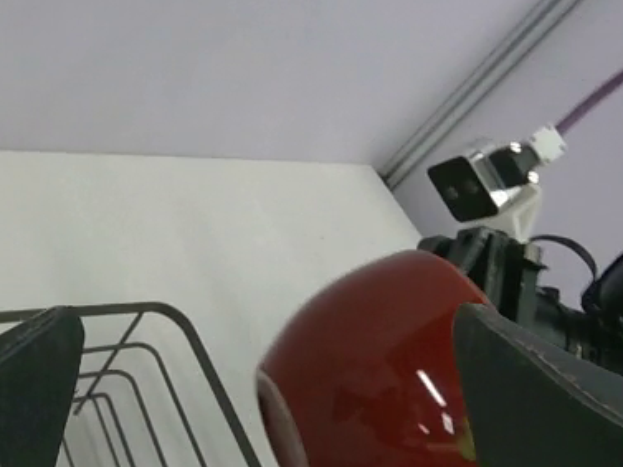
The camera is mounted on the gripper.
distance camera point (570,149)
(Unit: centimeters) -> Around 84.5 cm
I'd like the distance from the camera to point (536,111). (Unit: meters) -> Around 0.871 m
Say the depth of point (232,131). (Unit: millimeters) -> Around 715 mm
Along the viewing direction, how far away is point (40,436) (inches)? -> Around 4.7 in
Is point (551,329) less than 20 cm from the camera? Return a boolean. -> False
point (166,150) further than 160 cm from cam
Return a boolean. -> False
